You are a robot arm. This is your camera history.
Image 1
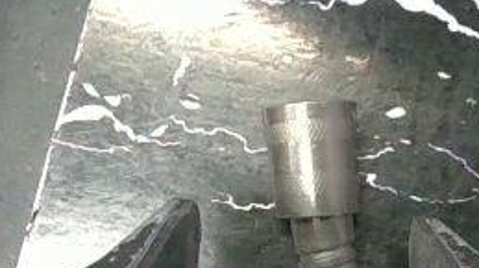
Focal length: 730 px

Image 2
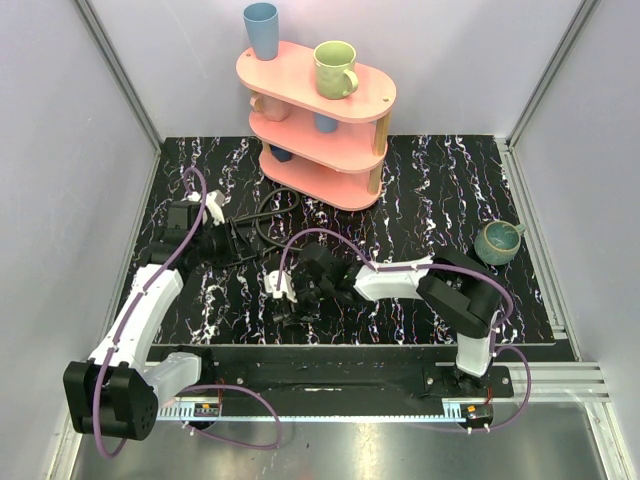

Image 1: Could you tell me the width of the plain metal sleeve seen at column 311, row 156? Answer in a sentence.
The physical width of the plain metal sleeve seen at column 311, row 156 comes out to 1.9 centimetres.

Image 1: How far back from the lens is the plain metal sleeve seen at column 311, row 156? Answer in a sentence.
The plain metal sleeve seen at column 311, row 156 sits 16.7 centimetres from the camera.

